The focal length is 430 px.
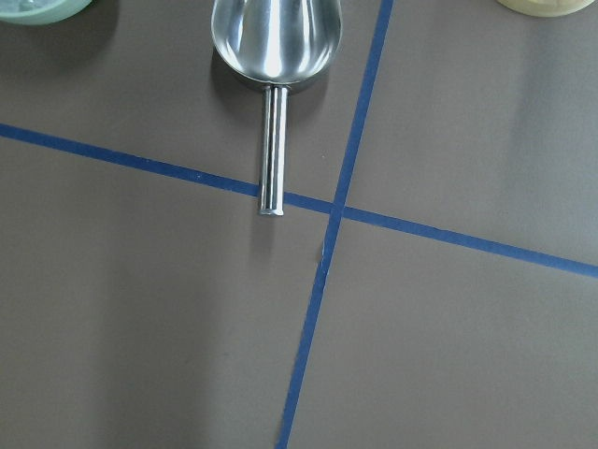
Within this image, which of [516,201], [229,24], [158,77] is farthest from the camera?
[516,201]

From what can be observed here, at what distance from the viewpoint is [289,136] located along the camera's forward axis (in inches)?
14.15

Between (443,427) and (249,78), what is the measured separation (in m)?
0.328

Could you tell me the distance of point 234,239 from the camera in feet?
1.172

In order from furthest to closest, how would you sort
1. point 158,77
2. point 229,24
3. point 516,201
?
point 516,201
point 158,77
point 229,24

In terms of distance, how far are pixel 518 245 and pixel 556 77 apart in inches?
5.93

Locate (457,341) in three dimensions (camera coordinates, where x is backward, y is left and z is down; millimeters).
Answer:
(-372, -135, 102)

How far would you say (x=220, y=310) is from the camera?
357mm

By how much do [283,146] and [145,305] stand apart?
0.172m

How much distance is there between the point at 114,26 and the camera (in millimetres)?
348

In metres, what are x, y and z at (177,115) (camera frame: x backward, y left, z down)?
(-0.353, 0.100, -0.088)

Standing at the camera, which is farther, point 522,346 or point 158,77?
point 522,346

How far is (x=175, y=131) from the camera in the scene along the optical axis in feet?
1.157

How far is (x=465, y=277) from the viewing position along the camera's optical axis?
371mm

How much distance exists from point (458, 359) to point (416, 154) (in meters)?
0.180

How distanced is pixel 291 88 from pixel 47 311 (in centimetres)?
26.2

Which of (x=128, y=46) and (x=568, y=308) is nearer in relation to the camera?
(x=128, y=46)

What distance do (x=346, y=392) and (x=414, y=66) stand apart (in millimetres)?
282

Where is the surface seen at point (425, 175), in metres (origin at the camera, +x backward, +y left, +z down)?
(-0.368, -0.107, -0.041)

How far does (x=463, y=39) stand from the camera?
36.9cm

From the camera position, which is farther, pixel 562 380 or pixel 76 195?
pixel 562 380

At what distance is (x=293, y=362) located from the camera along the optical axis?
362mm

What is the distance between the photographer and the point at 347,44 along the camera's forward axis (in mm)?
362
